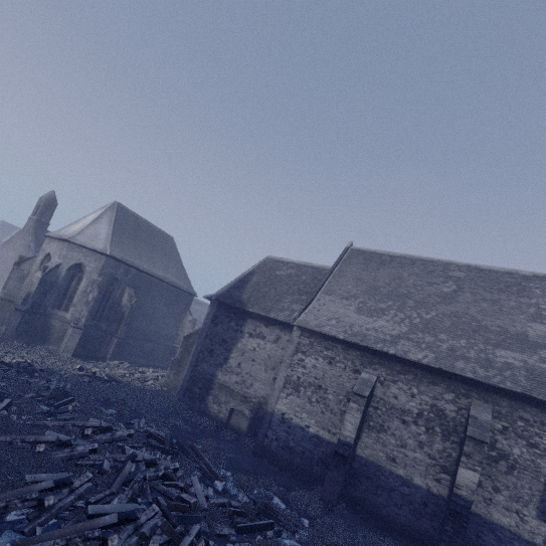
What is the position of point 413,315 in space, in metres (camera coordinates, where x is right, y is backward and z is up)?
(7.00, -16.15, -2.17)

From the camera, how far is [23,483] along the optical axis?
7.25 meters

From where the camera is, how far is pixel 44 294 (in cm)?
2128

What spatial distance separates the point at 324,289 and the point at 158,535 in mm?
14195

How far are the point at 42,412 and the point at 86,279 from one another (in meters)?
12.5

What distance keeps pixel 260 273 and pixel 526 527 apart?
692 inches

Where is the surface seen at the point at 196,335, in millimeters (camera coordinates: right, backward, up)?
(-5618, -23201, -4642)

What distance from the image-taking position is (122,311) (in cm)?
2418

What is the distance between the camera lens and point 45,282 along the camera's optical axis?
21.1 metres

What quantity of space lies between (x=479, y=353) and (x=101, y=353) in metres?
23.8

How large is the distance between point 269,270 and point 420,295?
9900mm

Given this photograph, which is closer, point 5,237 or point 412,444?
point 412,444

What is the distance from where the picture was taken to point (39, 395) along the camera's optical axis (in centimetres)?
1257

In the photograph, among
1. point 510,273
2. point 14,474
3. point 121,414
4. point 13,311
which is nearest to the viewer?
point 14,474

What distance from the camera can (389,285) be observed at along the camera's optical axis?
59.5 feet

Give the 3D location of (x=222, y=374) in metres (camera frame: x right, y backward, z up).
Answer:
(-3.03, -18.89, -6.15)

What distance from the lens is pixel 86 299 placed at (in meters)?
21.4

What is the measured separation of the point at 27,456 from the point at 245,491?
7.12 metres

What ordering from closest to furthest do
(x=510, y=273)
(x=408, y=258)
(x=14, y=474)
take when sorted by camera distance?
(x=14, y=474), (x=510, y=273), (x=408, y=258)

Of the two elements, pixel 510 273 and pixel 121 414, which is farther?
pixel 510 273

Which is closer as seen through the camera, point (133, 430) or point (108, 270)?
point (133, 430)

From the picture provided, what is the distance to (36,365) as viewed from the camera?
16343 mm

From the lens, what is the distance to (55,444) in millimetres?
9202
